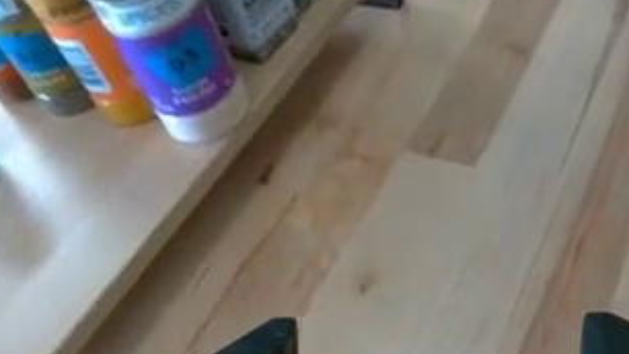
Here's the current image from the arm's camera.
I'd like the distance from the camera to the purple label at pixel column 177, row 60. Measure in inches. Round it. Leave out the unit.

12

